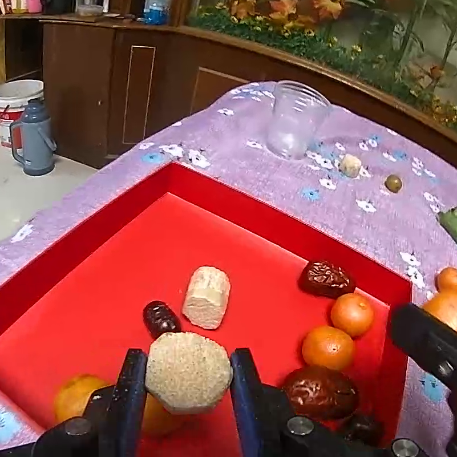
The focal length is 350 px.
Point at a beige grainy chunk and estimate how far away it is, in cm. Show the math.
Pixel: (187, 377)
Edges: (188, 332), (188, 415)
Apparent span = 415 - 332 = 83 px
Actual span: about 2.8 cm
Distance = focal length * actual span / apparent span = 350 * 2.8 / 83 = 11.8 cm
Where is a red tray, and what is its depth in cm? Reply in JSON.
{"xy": [76, 276], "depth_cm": 23.5}
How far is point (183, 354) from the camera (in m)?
0.113
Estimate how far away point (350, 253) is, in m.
0.263
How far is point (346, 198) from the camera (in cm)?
38.4
